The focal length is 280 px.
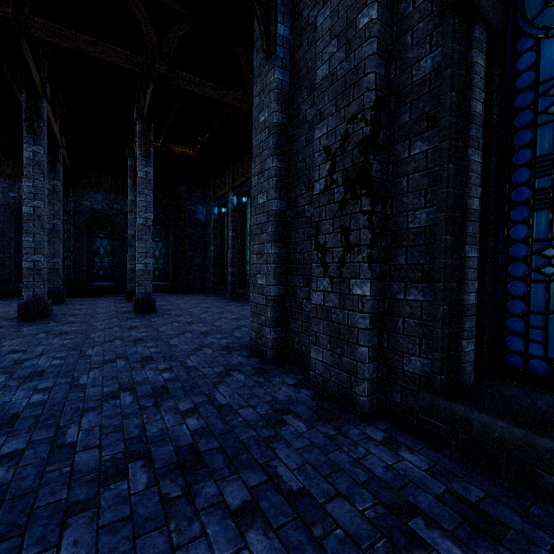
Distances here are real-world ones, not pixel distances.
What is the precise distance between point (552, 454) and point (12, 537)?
334 cm

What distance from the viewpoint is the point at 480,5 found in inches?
90.4

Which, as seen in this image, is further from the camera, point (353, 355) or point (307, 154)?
point (307, 154)

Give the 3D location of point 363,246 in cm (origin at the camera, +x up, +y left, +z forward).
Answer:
(34, -96, 306)

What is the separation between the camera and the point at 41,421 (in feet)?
9.43

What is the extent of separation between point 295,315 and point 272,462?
2.53m

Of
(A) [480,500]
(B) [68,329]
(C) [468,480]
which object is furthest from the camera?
(B) [68,329]

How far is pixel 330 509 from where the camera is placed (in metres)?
1.88

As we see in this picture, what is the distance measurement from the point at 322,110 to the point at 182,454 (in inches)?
165

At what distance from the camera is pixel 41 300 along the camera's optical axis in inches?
333

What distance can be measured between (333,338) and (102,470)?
8.41 feet

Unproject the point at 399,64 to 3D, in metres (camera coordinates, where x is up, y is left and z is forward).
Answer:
(2.31, -1.33, 3.01)

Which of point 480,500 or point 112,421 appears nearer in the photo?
point 480,500

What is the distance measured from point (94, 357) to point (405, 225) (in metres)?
5.43

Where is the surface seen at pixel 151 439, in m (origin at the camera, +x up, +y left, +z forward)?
(-1.53, 1.18, 2.62)

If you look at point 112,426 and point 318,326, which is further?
point 318,326

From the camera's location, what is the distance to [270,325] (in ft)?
15.9

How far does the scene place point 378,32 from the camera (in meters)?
2.99

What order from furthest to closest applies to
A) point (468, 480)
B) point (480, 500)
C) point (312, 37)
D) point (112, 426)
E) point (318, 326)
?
point (312, 37)
point (318, 326)
point (112, 426)
point (468, 480)
point (480, 500)

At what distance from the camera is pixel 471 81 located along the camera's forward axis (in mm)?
2363

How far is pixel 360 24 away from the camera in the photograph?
10.2 ft

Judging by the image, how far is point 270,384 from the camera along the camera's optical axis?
390 centimetres

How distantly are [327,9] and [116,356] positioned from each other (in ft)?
20.4
